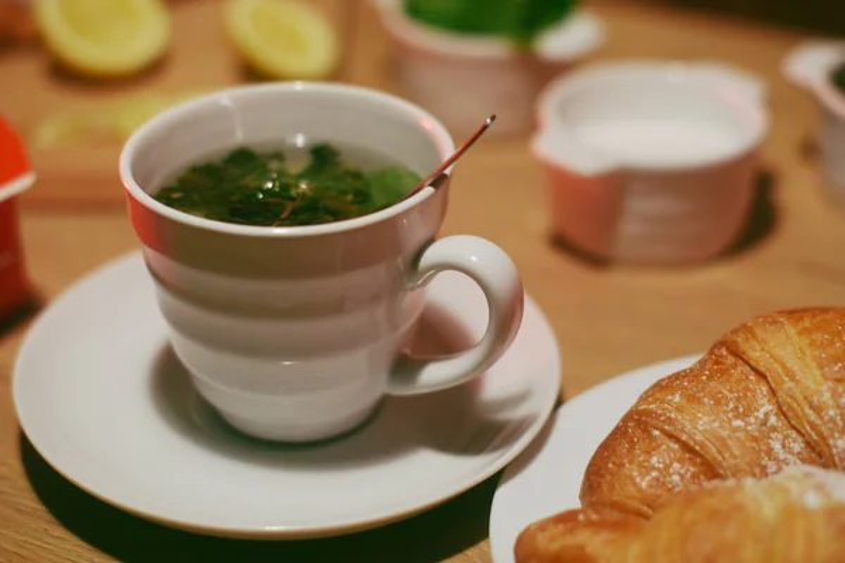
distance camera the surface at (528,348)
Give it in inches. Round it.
18 inches
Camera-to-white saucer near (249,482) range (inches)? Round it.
16 inches
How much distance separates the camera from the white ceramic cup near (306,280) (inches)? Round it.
15 inches
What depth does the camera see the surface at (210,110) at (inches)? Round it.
17 inches
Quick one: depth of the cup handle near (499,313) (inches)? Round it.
15 inches
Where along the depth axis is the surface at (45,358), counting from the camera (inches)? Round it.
17 inches
